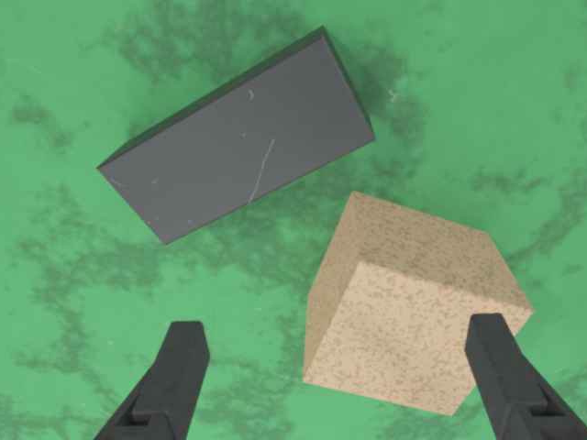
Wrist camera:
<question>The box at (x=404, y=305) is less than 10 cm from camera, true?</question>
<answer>no</answer>
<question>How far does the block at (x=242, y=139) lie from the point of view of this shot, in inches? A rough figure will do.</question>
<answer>Maybe 7 in.</answer>
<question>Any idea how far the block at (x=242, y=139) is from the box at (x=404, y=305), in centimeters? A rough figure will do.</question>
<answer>Somewhere around 9 cm.</answer>
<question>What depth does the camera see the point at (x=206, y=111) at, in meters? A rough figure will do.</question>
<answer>Looks like 0.17 m.</answer>
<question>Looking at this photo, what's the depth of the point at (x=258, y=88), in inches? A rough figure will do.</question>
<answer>It's about 6 in away.</answer>
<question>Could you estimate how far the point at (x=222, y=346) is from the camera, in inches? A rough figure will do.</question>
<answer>Estimated at 11 in.</answer>
